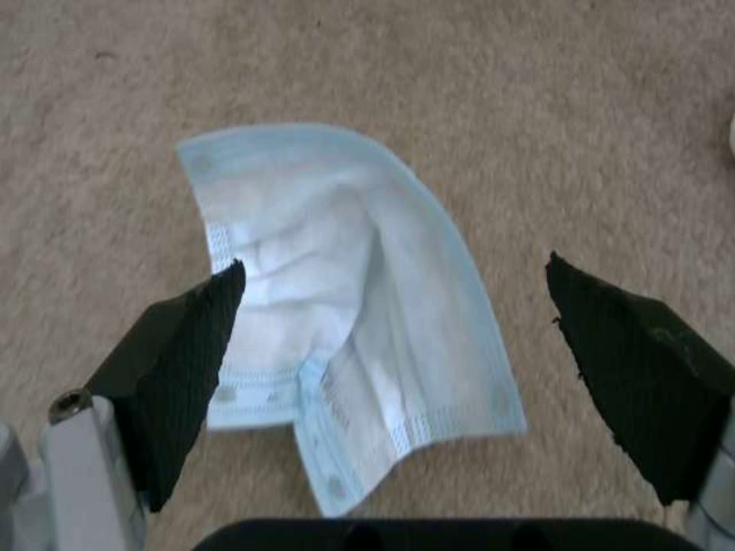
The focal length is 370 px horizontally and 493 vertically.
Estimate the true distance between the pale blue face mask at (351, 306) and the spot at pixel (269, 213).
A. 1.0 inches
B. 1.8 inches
B
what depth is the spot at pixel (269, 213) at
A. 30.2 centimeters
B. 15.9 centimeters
B
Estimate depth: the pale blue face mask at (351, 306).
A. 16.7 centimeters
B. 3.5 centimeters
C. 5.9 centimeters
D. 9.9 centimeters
A
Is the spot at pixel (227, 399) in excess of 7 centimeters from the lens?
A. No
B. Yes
B
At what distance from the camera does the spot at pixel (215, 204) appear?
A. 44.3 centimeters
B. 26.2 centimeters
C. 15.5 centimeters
C
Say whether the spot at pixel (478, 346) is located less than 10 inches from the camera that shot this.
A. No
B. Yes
B
